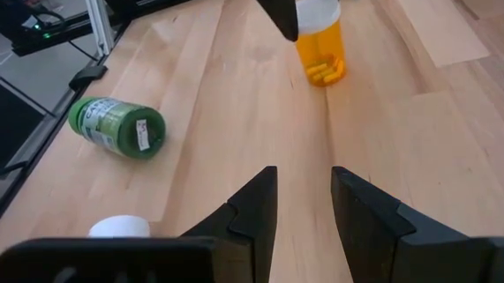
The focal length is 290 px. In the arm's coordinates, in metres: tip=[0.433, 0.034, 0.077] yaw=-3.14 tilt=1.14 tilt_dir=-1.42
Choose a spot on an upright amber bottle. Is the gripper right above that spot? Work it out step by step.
Upright amber bottle: at (319, 41)
Spot straight below the gripper: (340, 253)
Gap right in the picture: about 0.011 m (measured parallel to the ground, though from here the point appears left of the landing spot)
Gap up in the picture: about 0.143 m
Picture right, in the arm's axes = (cos(yaw), sin(yaw)) = (cos(-3.14), sin(-3.14)) = (-1.000, -0.002)
Picture up, in the arm's axes = (-sin(yaw), cos(yaw)) = (0.002, -1.000)
Move = gap right * picture right + gap up * picture up = 0.011 * (-1.000, -0.002) + 0.143 * (0.002, -1.000) = (-0.011, -0.143) m
Target = tip + move = (0.433, 0.034) + (-0.011, -0.143) = (0.422, -0.109) m
Length of the move = sqrt((-0.011)^2 + (-0.143)^2) = 0.143 m
Lined up (within 0.02 m)? 0.143 >= 0.02, so no
